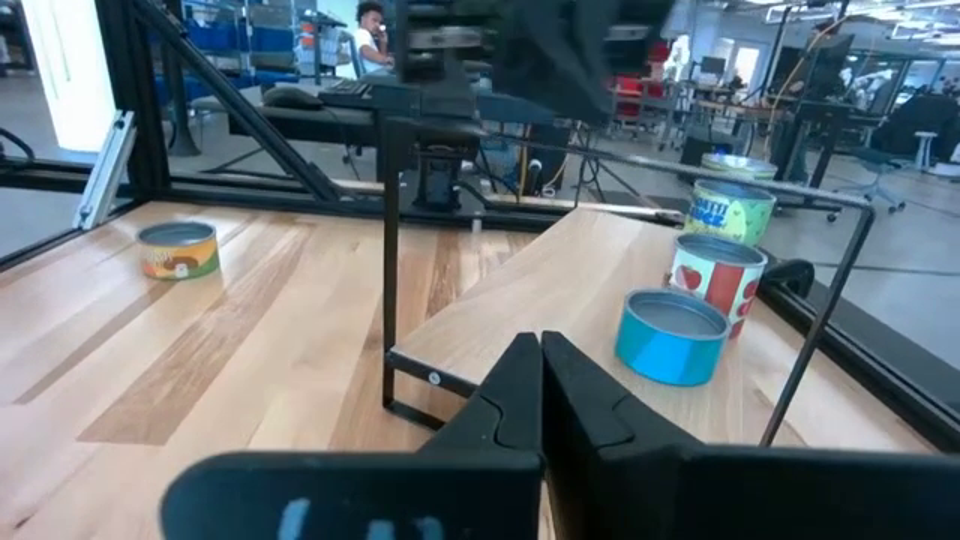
Measure the width of the blue can located at (671,336) from the image. Tell me briefly.
60 mm, roughly.

Is the strawberry-labelled can located at (714,276) nearer the camera than the blue can located at (671,336), or is it the reverse? Tell me briefly.
Looks like the blue can.

